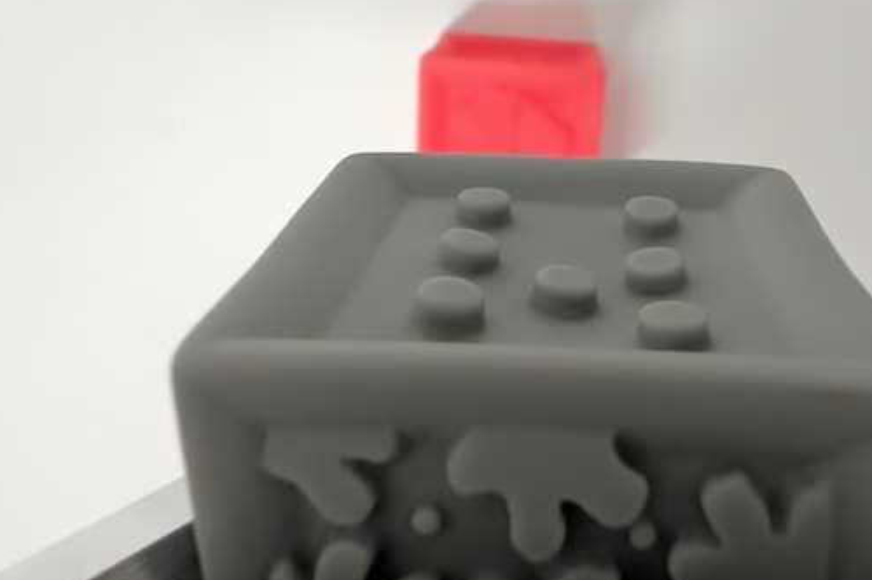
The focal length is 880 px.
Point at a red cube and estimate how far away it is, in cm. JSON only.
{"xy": [500, 95], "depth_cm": 25.8}
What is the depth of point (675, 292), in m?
0.083
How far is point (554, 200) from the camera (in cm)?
10.1
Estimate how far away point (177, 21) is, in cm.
30.2
